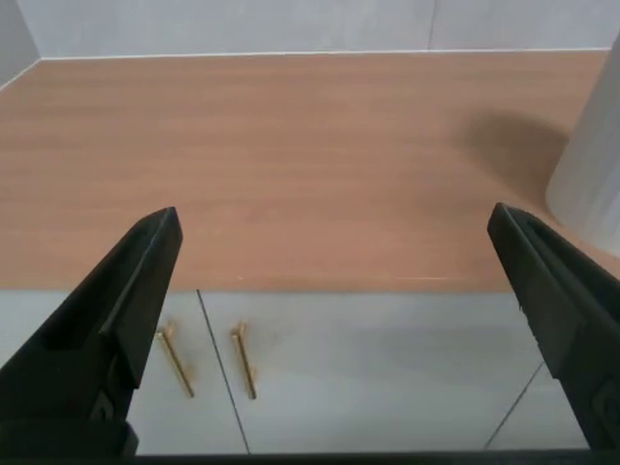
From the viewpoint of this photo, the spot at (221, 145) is 58 centimetres away.
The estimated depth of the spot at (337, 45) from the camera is 84 centimetres.
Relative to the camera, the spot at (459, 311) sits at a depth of 44 centimetres.
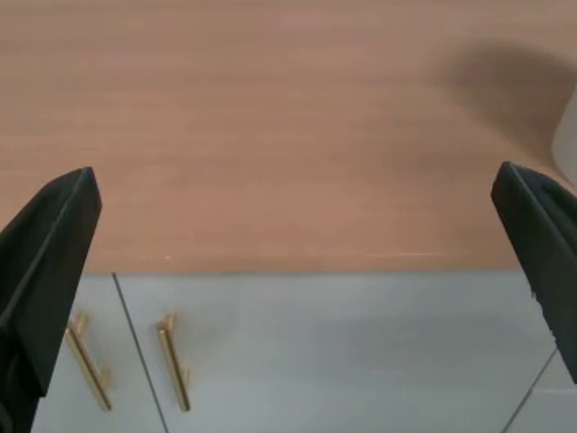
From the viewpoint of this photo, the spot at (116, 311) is 44 centimetres away.
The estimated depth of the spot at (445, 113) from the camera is 54 centimetres.
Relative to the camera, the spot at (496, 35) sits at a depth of 68 centimetres.
